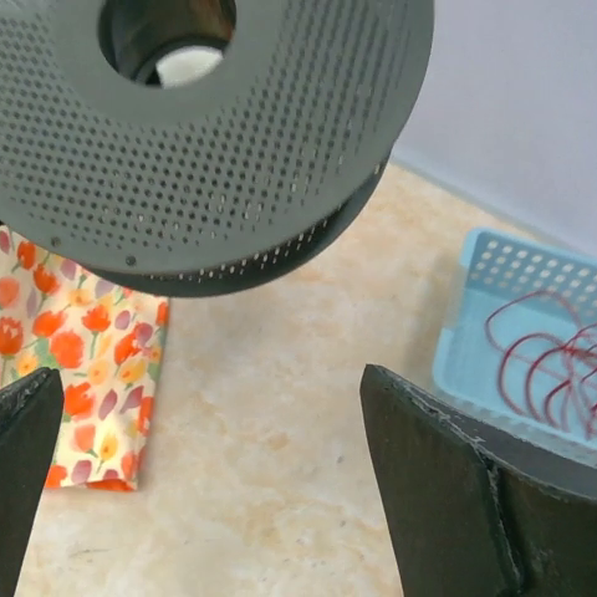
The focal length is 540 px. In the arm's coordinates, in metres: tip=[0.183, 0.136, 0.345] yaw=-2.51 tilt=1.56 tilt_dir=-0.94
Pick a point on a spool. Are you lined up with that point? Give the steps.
Spool: pixel (193, 183)
Going straight down, the gripper lands: below the image
Offset right in the image ≈ -0.008 m
Offset up in the image ≈ 0.078 m
Image right, in the arm's axes = (cos(yaw), sin(yaw)) = (cos(-2.51), sin(-2.51)) = (-0.807, -0.590)
Image up, in the arm's axes = (-sin(yaw), cos(yaw)) = (0.590, -0.807)
Move = offset right × image right + offset up × image up = -0.008 × (-0.807, -0.590) + 0.078 × (0.590, -0.807) = (0.052, -0.058) m
New position = tip + move = (0.183, 0.136) + (0.052, -0.058) = (0.235, 0.078) m
Distance to move = √(0.052² + (-0.058)²) = 0.078 m
Lined up (within 0.02 m)? 0.078 ≥ 0.02, so no
